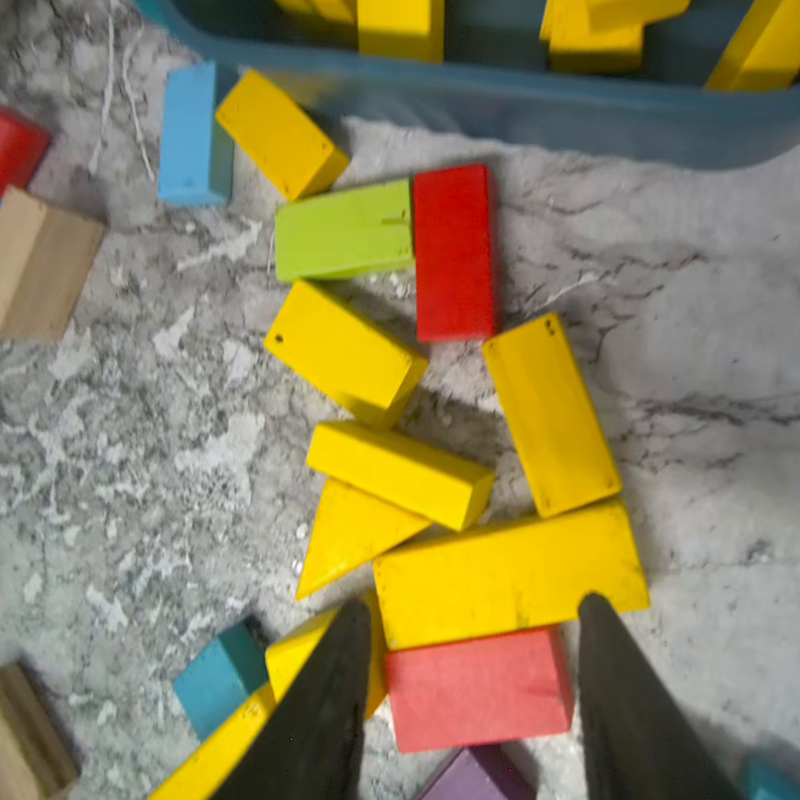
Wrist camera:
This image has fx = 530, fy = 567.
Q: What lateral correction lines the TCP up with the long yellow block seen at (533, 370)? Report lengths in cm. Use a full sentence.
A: The left/right gap between the gripper fingers and the long yellow block seen at (533, 370) measures 1.9 cm right.
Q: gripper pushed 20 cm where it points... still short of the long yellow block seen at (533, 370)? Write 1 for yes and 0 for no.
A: 0
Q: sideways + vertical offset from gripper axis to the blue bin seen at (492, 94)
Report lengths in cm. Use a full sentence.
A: Aligning the claw with the blue bin seen at (492, 94) in gripper coordinates takes 0.3 cm right and 7.7 cm up.
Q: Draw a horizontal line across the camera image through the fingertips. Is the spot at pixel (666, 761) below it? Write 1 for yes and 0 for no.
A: 1.
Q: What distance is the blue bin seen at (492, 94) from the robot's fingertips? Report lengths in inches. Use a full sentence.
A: The straight-line distance between the gripper tips and the blue bin seen at (492, 94) is 4.8 in.
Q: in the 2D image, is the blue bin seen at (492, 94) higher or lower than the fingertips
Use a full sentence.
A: In the 2D image, the blue bin seen at (492, 94) appears higher than the fingertips.
